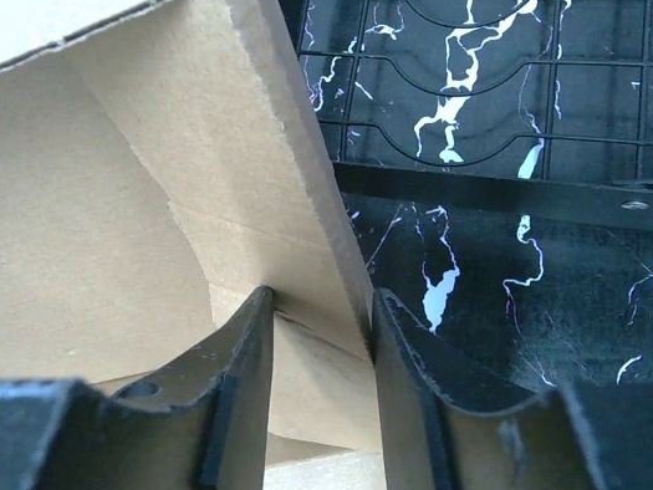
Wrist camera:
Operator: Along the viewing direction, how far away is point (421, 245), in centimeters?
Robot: 23.7
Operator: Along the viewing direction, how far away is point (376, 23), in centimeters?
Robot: 26.7
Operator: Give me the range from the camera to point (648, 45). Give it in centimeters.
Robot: 22.7
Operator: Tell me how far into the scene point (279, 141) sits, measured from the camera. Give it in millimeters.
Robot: 106
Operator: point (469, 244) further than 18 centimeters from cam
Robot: yep
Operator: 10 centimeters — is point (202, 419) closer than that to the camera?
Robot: yep
